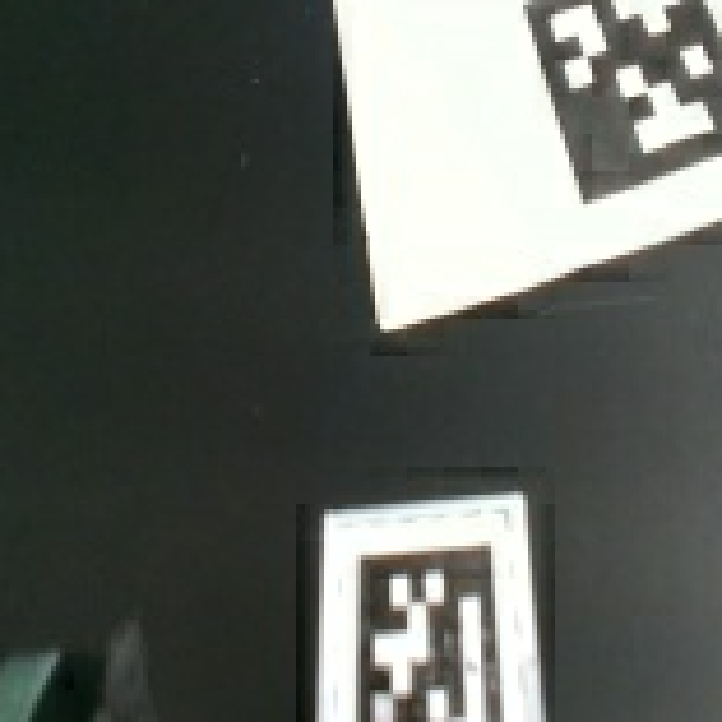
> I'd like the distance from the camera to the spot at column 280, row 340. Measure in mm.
166
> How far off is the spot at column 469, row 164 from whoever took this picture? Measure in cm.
18.0
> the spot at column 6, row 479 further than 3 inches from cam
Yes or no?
Yes
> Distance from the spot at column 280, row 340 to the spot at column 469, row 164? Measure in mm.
54
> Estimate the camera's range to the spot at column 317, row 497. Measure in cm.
14.9
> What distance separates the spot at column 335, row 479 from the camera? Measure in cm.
15.0
